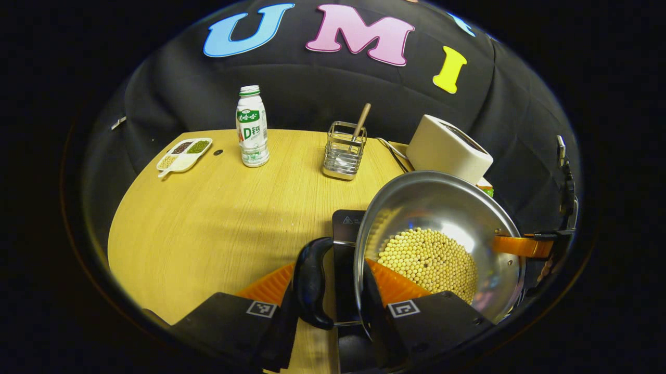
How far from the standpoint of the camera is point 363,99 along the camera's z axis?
52.1 centimetres

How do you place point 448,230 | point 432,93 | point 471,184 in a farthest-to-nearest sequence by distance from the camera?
point 432,93 > point 448,230 > point 471,184

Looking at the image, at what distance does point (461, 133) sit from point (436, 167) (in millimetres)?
166

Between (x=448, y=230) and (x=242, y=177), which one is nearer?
(x=448, y=230)

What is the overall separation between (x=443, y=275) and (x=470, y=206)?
0.126 metres

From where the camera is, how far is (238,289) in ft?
0.517

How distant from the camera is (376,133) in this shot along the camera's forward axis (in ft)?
2.060

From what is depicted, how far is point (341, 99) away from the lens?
52.0 cm

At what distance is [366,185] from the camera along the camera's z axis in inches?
13.80

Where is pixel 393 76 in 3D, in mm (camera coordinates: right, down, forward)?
(222, -479, 448)

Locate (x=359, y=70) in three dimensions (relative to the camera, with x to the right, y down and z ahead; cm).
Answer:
(9.1, -47.8, 43.3)

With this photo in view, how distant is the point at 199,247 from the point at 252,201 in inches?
5.47

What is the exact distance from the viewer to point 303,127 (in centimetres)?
58.4

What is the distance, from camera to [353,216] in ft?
0.716

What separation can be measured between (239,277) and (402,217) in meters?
0.241

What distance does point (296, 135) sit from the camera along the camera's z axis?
0.492 meters

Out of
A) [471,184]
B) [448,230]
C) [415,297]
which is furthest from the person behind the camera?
[448,230]

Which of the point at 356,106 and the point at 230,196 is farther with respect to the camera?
the point at 356,106

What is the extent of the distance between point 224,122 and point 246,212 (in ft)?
1.617

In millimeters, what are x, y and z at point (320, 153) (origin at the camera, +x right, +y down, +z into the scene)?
(-34, -110, 427)

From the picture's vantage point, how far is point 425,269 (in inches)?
6.43

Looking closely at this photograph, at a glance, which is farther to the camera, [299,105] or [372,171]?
[299,105]

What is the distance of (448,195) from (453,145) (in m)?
0.164
